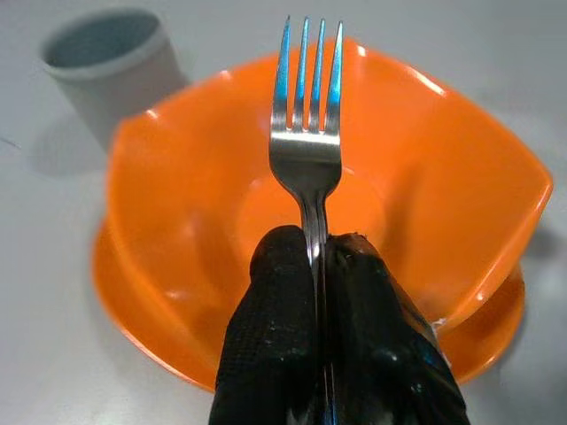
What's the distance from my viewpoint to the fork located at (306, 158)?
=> approx. 0.119 m
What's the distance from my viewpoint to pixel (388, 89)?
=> approx. 0.209 m
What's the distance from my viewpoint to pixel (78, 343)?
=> approx. 0.193 m
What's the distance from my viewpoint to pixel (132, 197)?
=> approx. 0.175 m
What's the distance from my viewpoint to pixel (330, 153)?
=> approx. 0.121 m
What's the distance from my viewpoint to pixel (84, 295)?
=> approx. 0.208 m
